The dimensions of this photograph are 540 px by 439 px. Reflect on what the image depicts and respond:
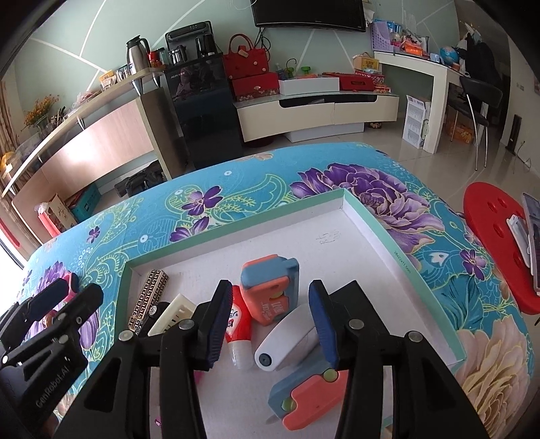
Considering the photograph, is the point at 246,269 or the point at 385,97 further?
the point at 385,97

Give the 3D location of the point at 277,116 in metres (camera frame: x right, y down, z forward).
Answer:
(0.051, -0.711, 1.131)

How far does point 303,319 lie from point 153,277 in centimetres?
17.6

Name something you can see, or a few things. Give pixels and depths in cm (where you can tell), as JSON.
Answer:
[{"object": "orange-blue case", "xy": [270, 287], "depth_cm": 12.5}, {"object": "red stool", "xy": [496, 243]}, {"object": "gold-patterned bar", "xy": [148, 300], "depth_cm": 18.7}, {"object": "white gadget", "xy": [287, 341], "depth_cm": 11.7}, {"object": "cream clip", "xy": [170, 314], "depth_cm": 15.4}, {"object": "red glue tube", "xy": [238, 327], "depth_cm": 15.4}]

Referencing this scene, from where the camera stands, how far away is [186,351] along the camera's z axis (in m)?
0.063

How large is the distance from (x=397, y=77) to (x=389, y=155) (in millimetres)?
1022

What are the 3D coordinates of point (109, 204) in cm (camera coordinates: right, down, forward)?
(-120.9, -20.9, 121.8)

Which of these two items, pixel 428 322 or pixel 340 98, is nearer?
pixel 428 322

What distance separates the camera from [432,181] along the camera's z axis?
3.123 ft

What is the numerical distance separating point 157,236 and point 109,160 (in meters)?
1.370

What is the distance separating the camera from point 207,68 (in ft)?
2.585

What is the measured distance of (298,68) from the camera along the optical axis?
1.195 metres

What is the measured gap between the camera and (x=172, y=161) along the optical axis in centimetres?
100.3

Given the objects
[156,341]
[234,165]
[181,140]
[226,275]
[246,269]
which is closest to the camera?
[156,341]

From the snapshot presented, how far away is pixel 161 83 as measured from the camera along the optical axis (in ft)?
3.087

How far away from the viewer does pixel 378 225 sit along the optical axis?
0.629 ft

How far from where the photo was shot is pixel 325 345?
0.078 metres

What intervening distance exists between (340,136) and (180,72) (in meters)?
1.176
